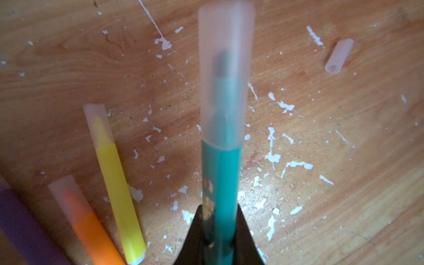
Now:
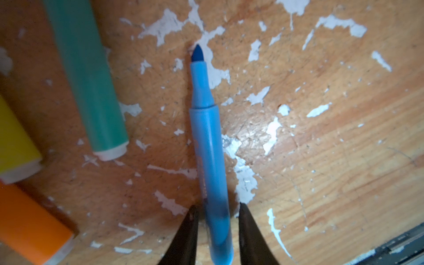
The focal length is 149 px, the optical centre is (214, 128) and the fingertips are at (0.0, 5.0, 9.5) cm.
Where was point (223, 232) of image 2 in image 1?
out of view
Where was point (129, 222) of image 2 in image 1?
out of view
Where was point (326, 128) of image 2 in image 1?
[303, 220]
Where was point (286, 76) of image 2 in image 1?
[274, 192]
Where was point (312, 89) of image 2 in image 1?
[290, 198]
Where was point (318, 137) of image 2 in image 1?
[300, 227]
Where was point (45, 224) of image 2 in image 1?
out of view
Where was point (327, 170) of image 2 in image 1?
[311, 250]
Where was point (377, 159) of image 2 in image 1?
[343, 240]
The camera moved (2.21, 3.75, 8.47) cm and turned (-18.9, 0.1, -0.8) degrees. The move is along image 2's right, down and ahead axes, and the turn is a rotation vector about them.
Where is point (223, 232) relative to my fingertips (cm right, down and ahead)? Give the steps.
Match in image 1: out of view, so can't triangulate
Depth by eye ~ 8.7 cm
Right of the camera ~ 0.5 cm
Down from the camera ~ 5.8 cm
From the fingertips = (right, down, depth) - fingertips = (0.5, 5.8, 8.7) - (0.0, 5.0, 9.5) = (0.5, 0.8, -0.8) cm
Between the fingers? yes
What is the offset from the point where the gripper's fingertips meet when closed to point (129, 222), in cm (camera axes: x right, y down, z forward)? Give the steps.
Match in image 1: out of view, so can't triangulate
Depth by eye ~ 9.1 cm
Right of the camera ~ -5.2 cm
Down from the camera ~ 5.5 cm
From the fingertips = (right, down, depth) - fingertips = (-5.2, 5.5, 9.1) - (0.0, 5.0, 9.5) = (-5.2, 0.5, -0.4) cm
Between the fingers? no
